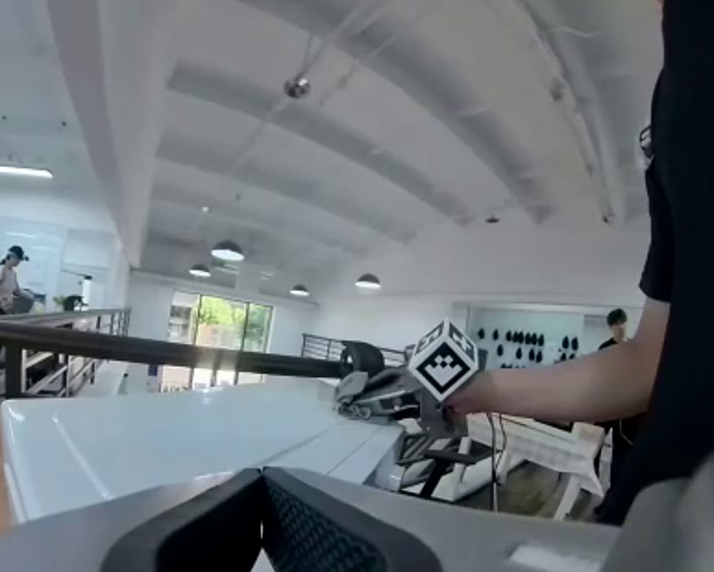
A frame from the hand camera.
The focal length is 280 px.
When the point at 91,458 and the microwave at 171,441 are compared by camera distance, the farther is the microwave at 171,441.
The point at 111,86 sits 96 cm from the camera.
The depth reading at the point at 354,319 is 608 cm.
